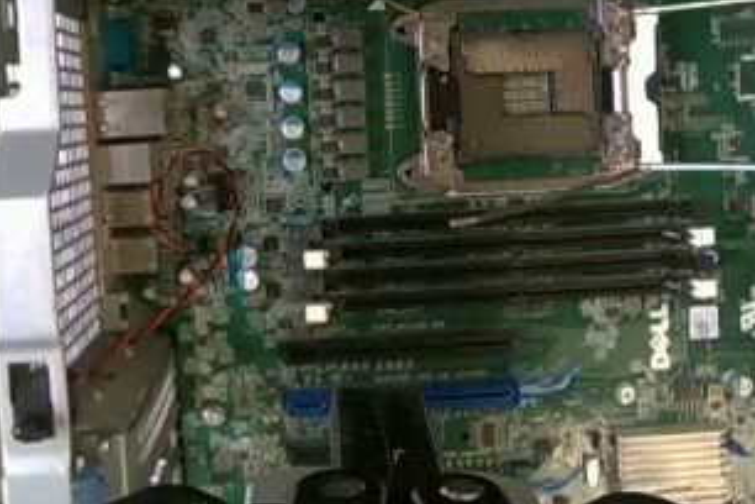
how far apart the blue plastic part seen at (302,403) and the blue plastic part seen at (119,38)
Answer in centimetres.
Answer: The distance is about 15.9 cm.
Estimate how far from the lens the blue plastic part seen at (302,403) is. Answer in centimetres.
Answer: Approximately 38.4 cm.
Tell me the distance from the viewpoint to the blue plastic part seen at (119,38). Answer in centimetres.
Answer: 37.0 cm.
